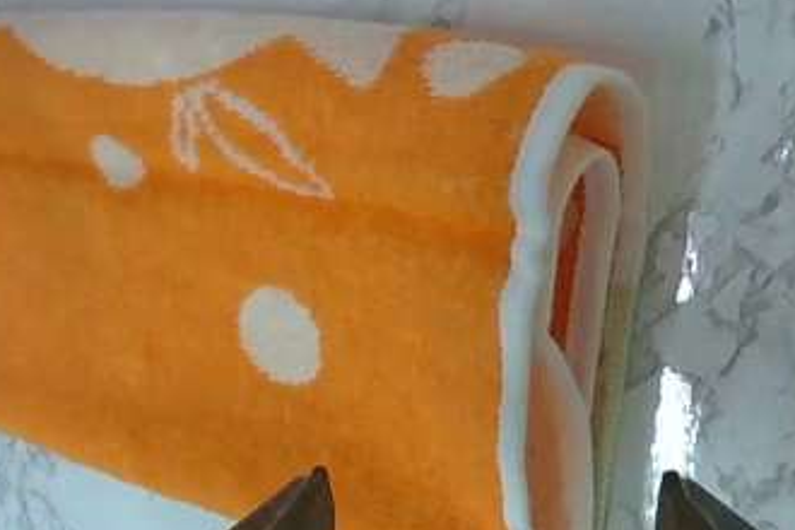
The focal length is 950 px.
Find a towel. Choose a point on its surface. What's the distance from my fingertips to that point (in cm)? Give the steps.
Where the fingertips would meet: at (492, 500), depth ≈ 14.9 cm
Towel: at (215, 256), depth ≈ 22.4 cm
Ahead = object depth - fingertip depth = 22.4 - 14.9 = 7.5 cm
Right of the fingertips ≈ -6.7 cm
Down from the fingertips ≈ -4.7 cm
Total distance = sqrt(ahead^2 + right^2 + down^2) = sqrt(7.5^2 + (-6.7)^2 + (-4.7)^2) = 11.1 cm
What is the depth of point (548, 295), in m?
0.17
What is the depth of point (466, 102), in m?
0.16
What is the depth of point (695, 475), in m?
0.19
